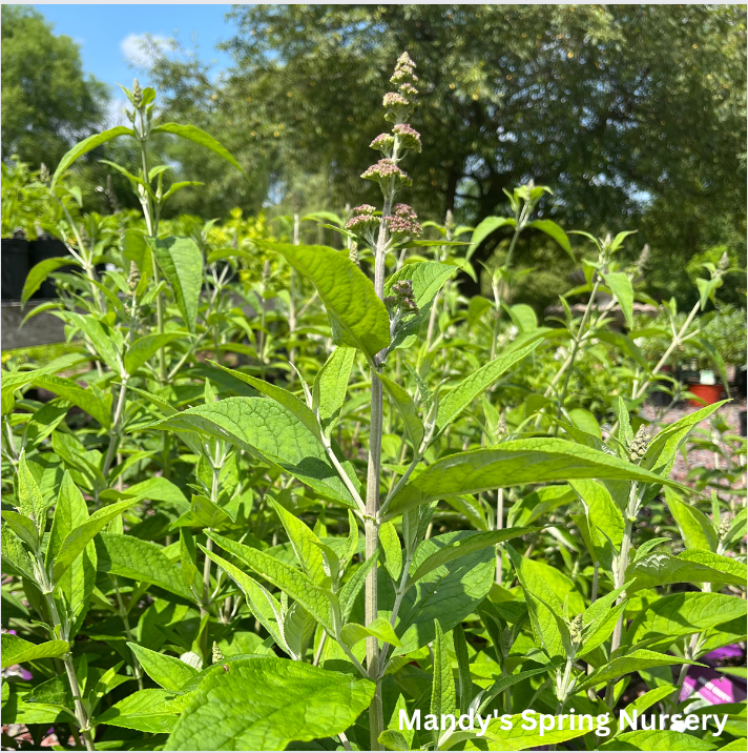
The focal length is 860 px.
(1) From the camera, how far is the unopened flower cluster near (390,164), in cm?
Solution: 51.8 centimetres
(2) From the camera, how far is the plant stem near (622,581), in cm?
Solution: 59.7 centimetres
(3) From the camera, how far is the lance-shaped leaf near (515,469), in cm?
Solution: 42.9 centimetres
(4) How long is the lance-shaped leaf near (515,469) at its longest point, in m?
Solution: 0.143 metres
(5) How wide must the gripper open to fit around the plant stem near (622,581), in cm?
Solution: 0.6 centimetres
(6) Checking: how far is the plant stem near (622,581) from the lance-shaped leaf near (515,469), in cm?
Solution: 21.8 centimetres
